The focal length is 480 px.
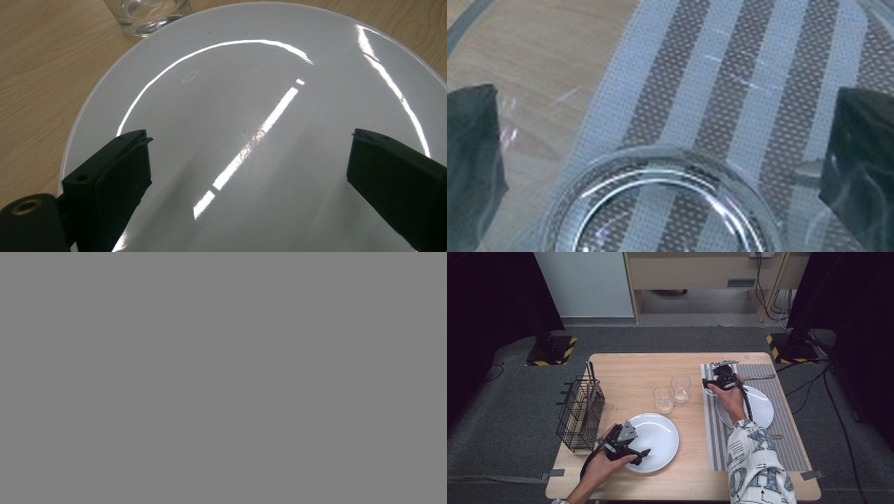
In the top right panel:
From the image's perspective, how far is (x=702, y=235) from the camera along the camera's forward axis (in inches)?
4.96

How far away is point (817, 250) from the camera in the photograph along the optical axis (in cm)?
12.6

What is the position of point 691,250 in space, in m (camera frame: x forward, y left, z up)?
(0.123, -0.005, -0.031)

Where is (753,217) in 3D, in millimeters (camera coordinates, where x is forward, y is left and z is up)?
(131, -21, -24)

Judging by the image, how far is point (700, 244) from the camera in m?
0.12

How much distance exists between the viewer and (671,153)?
14.5 cm

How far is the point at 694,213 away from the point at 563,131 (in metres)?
0.05

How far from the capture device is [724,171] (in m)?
0.14

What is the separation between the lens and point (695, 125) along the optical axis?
0.15 metres

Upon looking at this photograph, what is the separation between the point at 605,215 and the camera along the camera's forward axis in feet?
0.43

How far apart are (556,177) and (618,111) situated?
31mm

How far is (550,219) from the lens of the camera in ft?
0.42

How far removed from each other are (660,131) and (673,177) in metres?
0.02

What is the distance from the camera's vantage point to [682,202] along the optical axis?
0.13 meters

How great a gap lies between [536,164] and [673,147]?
0.04m

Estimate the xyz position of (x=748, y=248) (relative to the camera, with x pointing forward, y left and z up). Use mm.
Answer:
(124, -19, -30)
